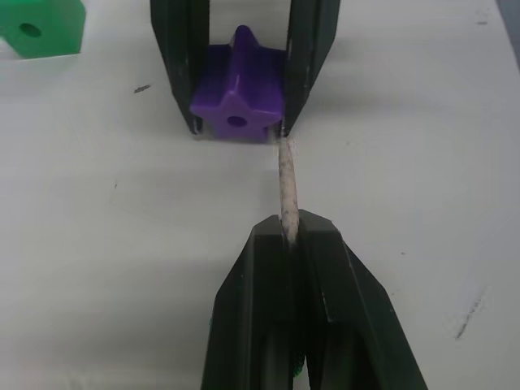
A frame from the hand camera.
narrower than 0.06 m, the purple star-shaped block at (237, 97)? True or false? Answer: true
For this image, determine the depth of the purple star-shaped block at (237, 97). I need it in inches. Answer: 4.2 in
